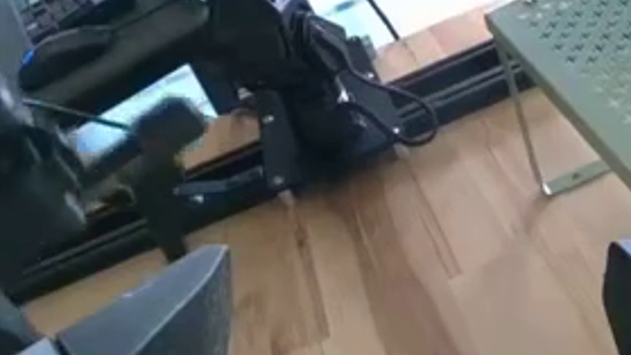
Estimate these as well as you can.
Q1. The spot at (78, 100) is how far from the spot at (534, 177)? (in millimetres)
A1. 565 millimetres

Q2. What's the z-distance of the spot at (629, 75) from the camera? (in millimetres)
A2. 347 millimetres

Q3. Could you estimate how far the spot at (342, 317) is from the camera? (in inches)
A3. 20.3 inches

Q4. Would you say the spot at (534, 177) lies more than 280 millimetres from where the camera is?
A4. yes

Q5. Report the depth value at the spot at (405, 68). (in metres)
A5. 0.734 metres

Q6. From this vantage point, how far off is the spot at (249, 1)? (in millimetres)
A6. 555 millimetres

